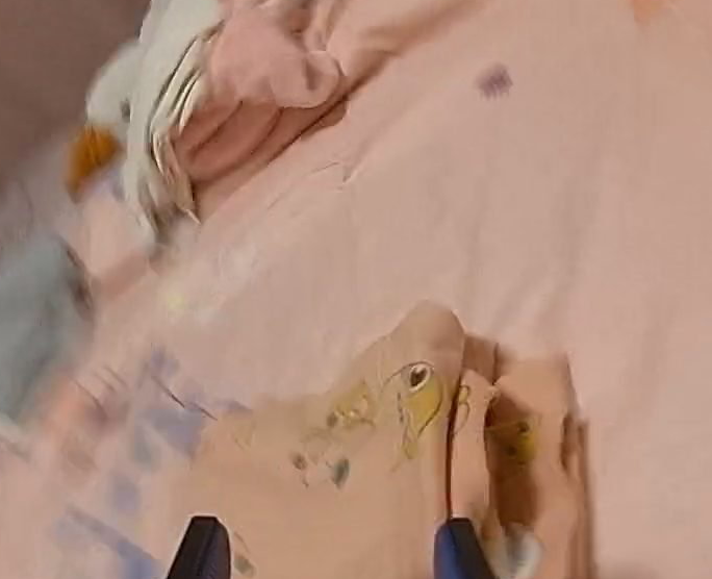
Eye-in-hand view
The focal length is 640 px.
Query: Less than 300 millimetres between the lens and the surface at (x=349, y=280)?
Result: Nope.
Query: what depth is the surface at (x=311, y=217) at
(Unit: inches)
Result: 19.1 inches.
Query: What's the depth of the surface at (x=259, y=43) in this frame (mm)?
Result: 522 millimetres.
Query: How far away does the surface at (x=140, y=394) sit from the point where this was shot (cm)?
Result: 49.4 centimetres.
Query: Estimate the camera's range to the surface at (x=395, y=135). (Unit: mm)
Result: 482 millimetres.
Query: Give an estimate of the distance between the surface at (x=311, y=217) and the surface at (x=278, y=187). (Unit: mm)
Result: 95 millimetres.
